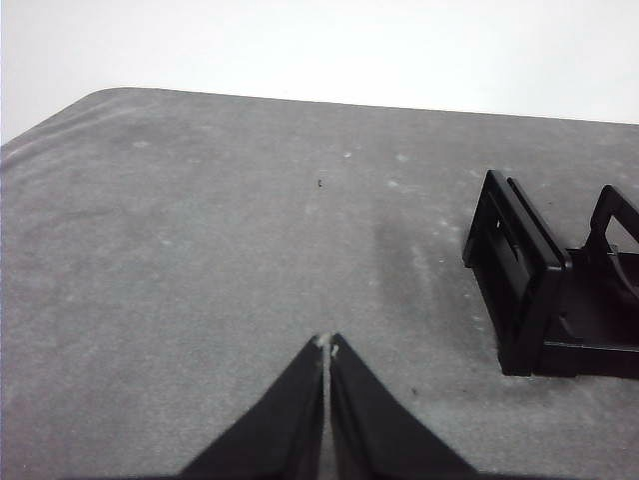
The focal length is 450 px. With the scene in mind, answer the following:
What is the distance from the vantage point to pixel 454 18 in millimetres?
625

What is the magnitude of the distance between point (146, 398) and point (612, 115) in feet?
2.443

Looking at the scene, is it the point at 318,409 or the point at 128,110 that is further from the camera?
the point at 128,110

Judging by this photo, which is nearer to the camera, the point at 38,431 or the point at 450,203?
the point at 38,431

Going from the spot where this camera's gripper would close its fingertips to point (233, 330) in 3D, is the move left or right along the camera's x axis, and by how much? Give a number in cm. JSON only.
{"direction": "left", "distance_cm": 6.0}

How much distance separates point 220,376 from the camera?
0.254 m

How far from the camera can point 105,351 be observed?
0.869 ft

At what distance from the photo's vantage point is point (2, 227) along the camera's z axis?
1.203 feet

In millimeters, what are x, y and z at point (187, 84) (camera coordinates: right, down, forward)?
(-212, -237, 690)

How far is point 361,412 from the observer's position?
0.271 feet

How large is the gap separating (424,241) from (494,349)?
0.406 feet

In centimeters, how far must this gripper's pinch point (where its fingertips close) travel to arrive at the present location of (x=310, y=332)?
16.6

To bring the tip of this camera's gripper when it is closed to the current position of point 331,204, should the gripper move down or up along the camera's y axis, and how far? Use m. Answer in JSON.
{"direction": "up", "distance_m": 0.064}

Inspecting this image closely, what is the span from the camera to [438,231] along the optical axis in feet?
1.313

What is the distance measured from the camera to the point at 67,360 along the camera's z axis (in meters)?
0.258

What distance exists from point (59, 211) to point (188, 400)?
0.243 meters

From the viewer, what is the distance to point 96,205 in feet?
1.326

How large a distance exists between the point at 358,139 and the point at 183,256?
0.312 meters

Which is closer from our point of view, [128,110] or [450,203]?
[450,203]

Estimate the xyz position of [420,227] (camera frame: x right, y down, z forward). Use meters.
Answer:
(0.084, -0.012, 0.405)

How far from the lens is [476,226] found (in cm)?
34.2

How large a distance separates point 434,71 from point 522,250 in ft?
1.580

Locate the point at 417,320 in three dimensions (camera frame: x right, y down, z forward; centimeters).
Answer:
(6.0, 5.3, 30.2)

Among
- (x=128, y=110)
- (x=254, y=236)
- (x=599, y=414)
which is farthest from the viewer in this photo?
(x=128, y=110)

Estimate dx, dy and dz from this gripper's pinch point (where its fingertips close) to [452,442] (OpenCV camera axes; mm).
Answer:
(62, 72, 105)

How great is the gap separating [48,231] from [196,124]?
0.890 ft

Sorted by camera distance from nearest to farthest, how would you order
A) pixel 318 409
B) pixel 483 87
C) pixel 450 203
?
1. pixel 318 409
2. pixel 450 203
3. pixel 483 87
